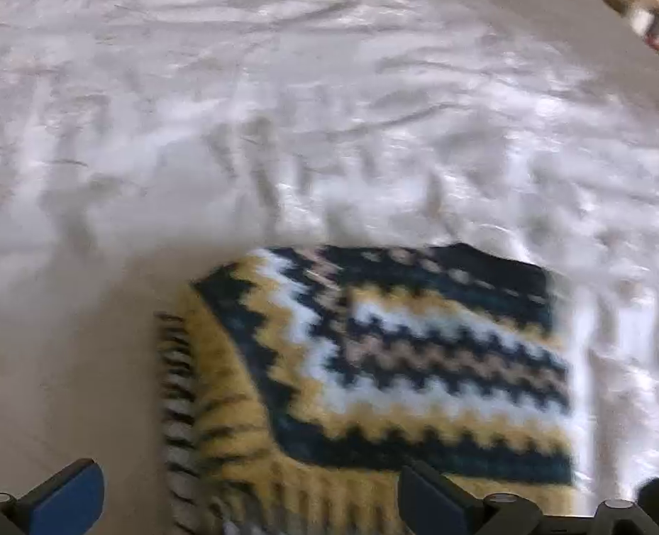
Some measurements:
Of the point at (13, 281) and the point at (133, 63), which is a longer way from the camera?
The point at (133, 63)
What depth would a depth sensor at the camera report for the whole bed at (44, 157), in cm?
Around 30.8 cm
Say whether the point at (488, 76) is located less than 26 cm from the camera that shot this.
No
